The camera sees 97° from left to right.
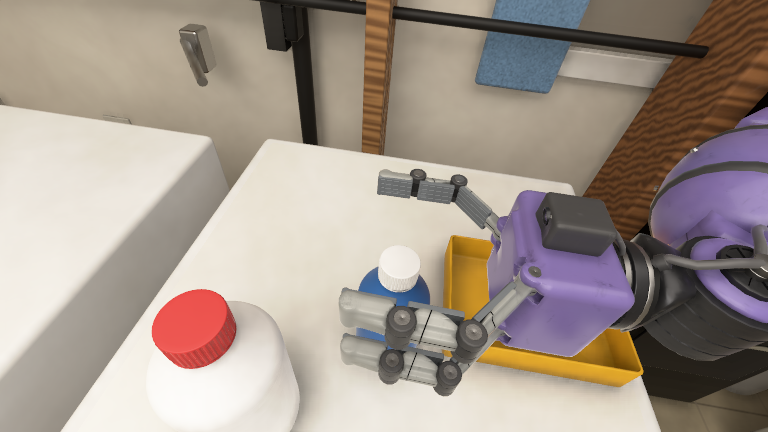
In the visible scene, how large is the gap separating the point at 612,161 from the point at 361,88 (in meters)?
0.917

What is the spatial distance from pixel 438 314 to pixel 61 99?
1.997 meters

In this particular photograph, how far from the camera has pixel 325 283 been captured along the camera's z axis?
52.7cm

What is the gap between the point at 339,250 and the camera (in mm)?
573

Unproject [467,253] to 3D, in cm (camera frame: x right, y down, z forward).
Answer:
(14.0, 6.3, 57.3)

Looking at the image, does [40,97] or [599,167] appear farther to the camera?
[40,97]

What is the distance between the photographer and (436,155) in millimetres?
1388

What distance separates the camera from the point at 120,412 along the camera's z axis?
390mm

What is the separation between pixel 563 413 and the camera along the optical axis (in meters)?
0.424

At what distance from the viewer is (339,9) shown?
2.997 feet

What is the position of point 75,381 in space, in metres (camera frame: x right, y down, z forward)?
(-0.488, 0.262, 0.542)

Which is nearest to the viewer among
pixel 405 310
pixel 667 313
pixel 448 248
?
pixel 405 310

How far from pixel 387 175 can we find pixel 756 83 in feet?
3.224

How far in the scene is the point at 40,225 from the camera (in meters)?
0.588

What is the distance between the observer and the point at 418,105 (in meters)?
1.247

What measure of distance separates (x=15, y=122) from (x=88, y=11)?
65.9 centimetres

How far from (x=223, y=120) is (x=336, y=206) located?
1041 millimetres

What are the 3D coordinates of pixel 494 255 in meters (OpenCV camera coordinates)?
(0.087, 0.031, 0.268)

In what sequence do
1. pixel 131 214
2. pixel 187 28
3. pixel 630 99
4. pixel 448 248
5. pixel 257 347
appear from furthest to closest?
pixel 630 99 → pixel 187 28 → pixel 131 214 → pixel 448 248 → pixel 257 347

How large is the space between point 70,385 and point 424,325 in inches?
25.92

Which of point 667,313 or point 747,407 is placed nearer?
point 667,313

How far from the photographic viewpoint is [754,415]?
1418 mm

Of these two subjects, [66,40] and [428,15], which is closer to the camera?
[428,15]
